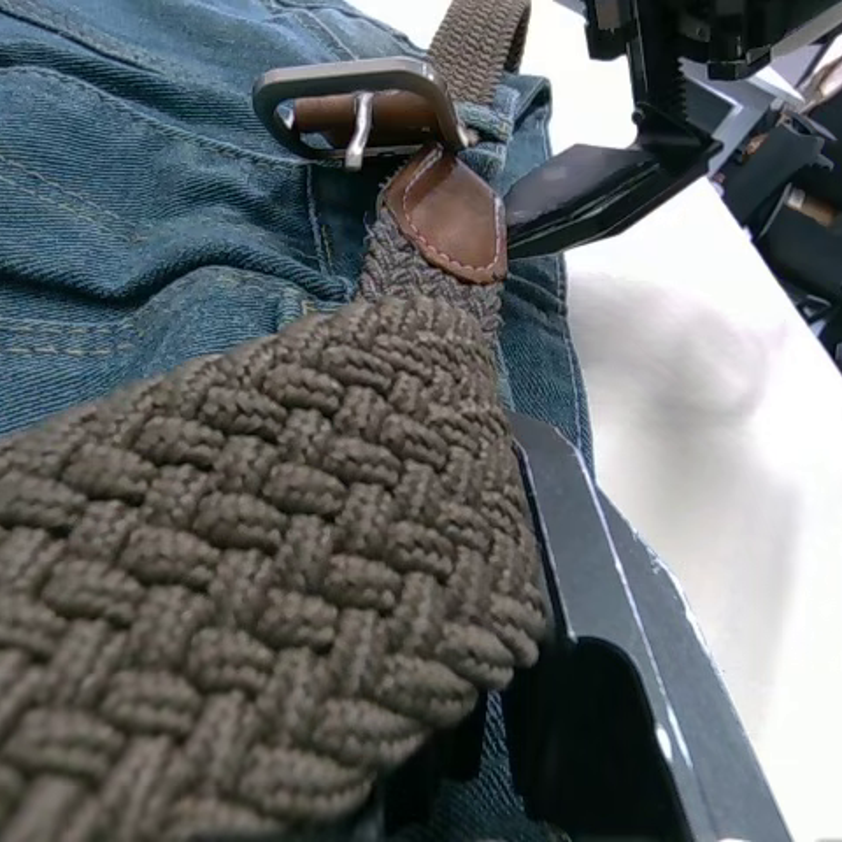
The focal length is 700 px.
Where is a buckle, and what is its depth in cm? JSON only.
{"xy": [392, 104], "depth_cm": 12.9}
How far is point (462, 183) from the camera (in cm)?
13.6
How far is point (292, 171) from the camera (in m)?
0.15
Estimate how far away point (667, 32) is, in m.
0.18
